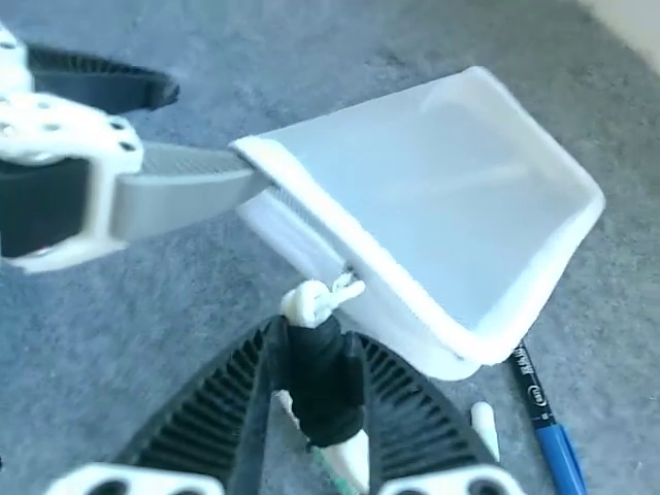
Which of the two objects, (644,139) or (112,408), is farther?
(644,139)

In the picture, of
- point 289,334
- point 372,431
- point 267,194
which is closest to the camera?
point 372,431

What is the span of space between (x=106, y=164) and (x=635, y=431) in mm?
291

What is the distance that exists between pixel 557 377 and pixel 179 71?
298mm

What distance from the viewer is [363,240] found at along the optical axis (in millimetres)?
176

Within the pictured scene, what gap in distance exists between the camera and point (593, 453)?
0.250 metres

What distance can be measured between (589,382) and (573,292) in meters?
0.054

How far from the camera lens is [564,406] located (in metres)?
0.257

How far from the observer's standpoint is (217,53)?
0.316 m

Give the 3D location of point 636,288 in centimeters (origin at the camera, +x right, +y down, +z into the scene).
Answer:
(18.7, 2.6, 29.7)

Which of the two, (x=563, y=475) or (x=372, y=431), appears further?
(x=563, y=475)

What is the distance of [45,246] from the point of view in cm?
13.2

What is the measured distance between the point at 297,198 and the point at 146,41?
20.8cm

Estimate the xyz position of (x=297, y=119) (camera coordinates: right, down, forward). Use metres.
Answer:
(-0.030, -0.085, 0.306)

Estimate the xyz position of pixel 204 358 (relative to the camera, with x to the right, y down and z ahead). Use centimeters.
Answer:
(-7.0, 5.6, 23.8)

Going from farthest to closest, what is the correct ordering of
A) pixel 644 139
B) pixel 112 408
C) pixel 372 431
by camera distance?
pixel 644 139 → pixel 112 408 → pixel 372 431

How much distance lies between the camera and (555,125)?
34.4cm

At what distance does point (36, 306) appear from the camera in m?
0.234

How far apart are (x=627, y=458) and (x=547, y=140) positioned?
0.205 meters

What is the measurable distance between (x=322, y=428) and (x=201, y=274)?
151 mm

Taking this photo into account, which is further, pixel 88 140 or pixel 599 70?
pixel 599 70

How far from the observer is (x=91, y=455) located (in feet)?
0.699

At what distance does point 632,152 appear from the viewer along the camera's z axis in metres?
0.346
